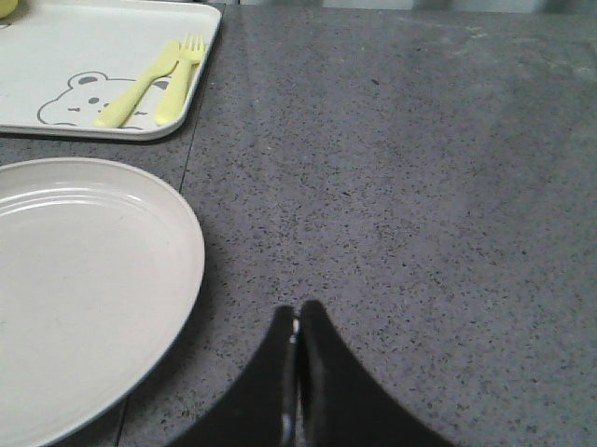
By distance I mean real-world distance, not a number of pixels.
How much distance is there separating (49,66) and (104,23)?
10.5 cm

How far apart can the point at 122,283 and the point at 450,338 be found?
7.64 inches

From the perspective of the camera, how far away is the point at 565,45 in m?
0.553

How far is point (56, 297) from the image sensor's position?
0.883ft

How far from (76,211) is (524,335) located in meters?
0.293

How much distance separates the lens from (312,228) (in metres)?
0.318

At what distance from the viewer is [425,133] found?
40.8 centimetres

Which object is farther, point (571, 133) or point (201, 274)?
point (571, 133)

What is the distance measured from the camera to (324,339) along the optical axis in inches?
3.66

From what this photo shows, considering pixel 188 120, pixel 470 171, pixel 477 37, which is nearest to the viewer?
pixel 470 171

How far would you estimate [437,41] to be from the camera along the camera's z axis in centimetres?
54.5

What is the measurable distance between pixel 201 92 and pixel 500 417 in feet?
1.169

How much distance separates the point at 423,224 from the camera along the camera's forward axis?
1.068 feet

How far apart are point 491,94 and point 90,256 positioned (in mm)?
394

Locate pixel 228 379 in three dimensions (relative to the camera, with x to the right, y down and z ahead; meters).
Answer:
(-0.035, 0.087, 0.239)

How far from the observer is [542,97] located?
1.512ft

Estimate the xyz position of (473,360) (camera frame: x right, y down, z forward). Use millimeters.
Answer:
(97, 81, 252)

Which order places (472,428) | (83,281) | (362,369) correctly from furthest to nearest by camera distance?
(83,281) > (472,428) > (362,369)

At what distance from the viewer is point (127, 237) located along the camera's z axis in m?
0.304

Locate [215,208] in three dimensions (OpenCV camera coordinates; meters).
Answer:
(-0.058, -0.003, 0.330)

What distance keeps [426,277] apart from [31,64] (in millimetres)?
424

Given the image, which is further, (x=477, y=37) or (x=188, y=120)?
(x=477, y=37)

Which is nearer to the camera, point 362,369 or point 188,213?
point 362,369
